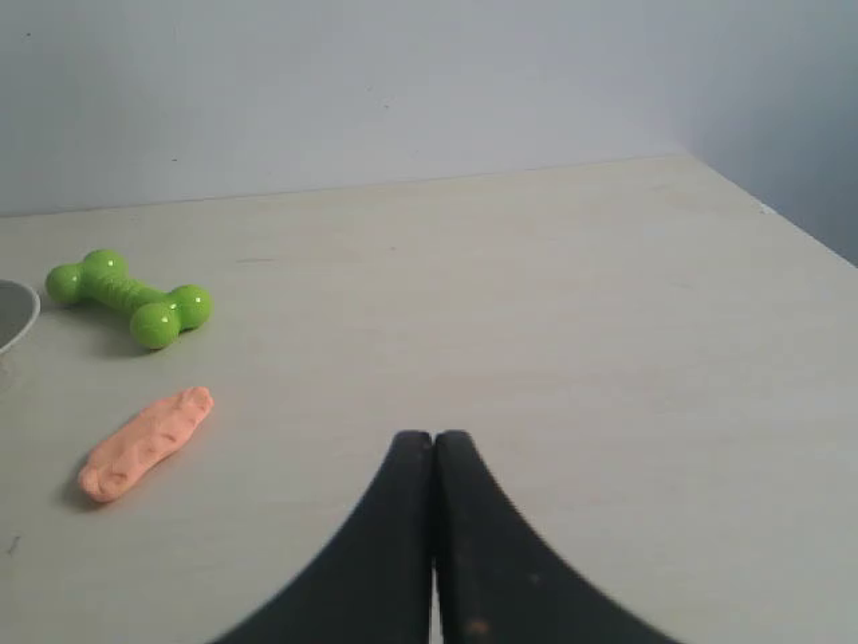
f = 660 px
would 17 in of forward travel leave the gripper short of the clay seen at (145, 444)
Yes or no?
no
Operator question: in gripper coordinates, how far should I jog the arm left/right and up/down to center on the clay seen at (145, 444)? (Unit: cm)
To line the gripper up with the clay seen at (145, 444) in its own frame, it should move 15.3 cm to the left and 13.0 cm down.
